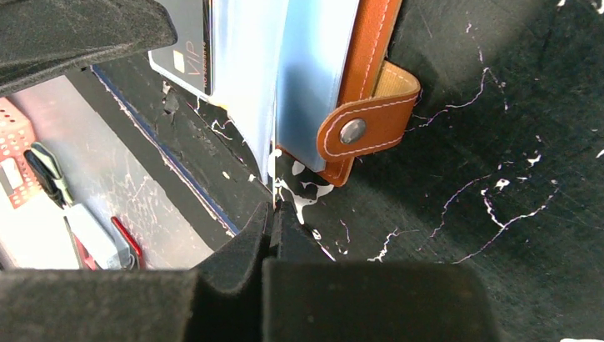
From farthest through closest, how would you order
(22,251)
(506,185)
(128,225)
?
(22,251) → (128,225) → (506,185)

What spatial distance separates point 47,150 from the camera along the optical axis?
2.026ft

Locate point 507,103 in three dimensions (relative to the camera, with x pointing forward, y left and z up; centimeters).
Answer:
(11.2, -6.4, 2.1)

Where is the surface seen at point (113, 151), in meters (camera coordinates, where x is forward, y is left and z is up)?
(0.380, 0.201, 0.021)

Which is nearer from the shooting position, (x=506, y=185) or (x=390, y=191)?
(x=506, y=185)

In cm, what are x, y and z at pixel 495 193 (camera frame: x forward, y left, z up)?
(12.8, -6.8, -0.8)

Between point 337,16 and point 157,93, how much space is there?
0.181m

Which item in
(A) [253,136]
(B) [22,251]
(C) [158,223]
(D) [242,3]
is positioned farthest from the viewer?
(B) [22,251]

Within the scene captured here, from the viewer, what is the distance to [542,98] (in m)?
0.106

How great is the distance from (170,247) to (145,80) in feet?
0.663

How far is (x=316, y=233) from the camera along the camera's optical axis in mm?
205

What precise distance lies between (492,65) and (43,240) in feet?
4.164

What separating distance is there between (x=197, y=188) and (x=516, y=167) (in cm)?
22.3

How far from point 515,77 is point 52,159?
2.315 feet

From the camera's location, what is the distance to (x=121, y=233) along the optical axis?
50.6 cm

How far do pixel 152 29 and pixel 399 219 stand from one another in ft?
0.400

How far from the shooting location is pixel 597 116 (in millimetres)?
99

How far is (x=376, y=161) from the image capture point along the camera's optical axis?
15.5cm

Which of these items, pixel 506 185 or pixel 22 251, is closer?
pixel 506 185

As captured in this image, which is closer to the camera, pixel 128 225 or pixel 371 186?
pixel 371 186

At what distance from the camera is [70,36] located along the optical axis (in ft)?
0.330

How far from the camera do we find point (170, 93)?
0.824 ft

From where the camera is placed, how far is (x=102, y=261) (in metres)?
0.599
